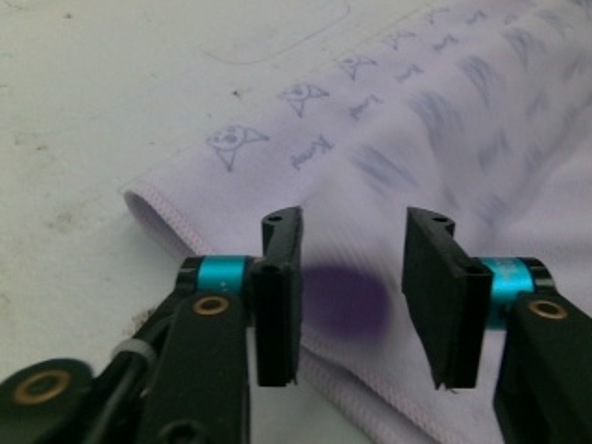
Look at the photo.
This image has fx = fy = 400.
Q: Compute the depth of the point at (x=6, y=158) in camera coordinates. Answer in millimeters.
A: approx. 215 mm
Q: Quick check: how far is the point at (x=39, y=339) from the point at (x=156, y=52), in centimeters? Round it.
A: approx. 20 cm
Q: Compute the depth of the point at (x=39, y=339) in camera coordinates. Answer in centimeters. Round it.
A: approx. 16 cm
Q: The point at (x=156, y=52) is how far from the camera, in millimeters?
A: approx. 283 mm
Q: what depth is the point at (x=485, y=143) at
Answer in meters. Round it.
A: approx. 0.22 m
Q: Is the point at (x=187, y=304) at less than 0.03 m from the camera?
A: no
